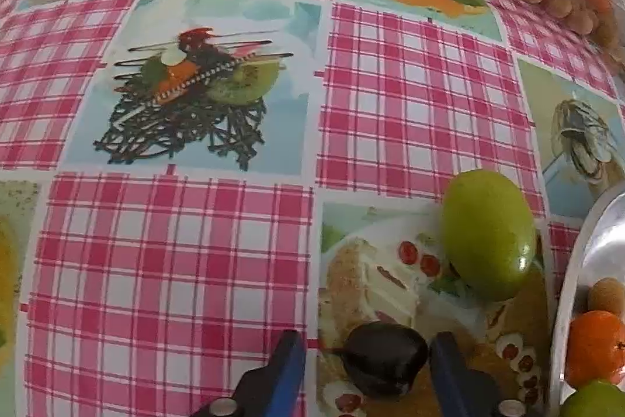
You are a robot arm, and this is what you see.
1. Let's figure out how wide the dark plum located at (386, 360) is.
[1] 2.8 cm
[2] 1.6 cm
1
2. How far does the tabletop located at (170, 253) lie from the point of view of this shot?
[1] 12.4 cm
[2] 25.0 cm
1
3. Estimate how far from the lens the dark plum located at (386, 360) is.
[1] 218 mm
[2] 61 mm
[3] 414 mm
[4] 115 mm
4
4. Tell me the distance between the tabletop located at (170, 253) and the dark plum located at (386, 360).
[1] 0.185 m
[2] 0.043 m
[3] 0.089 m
3
